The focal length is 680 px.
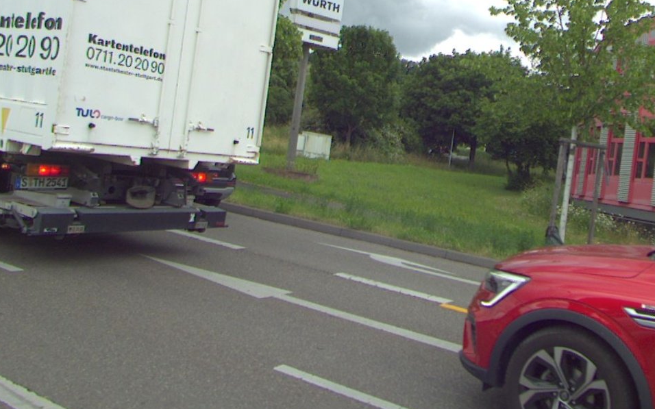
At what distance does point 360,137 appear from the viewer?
2069 inches

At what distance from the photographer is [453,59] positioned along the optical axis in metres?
57.4

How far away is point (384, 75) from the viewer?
1928 inches

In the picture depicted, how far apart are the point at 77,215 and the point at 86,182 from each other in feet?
1.00

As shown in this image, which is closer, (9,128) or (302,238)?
(9,128)

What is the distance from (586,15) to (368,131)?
1729 inches

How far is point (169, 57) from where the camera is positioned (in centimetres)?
679

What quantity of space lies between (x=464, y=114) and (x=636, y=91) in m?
44.5

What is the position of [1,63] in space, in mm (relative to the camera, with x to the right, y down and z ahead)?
(-3017, -1276, 6527)

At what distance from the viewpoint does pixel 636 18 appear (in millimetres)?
10746

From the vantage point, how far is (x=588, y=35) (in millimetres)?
10414

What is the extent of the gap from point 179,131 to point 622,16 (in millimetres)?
6768

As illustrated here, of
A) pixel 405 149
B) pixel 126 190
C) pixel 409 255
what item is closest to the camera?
pixel 126 190

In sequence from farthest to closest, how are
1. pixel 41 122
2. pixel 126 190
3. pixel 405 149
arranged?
pixel 405 149 → pixel 126 190 → pixel 41 122

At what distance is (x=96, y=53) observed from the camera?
6.17 m

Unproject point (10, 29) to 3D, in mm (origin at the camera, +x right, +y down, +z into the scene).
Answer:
(-2919, -1571, 6457)

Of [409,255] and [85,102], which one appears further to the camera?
[409,255]

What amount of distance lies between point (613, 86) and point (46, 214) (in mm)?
8105

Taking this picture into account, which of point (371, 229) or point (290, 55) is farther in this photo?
point (290, 55)

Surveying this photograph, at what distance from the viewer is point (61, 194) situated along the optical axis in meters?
7.03

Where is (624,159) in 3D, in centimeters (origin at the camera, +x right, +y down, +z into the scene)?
(1136, -160, 2490)

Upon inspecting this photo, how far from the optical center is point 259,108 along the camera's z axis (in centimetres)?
790

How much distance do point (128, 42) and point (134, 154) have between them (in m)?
1.02
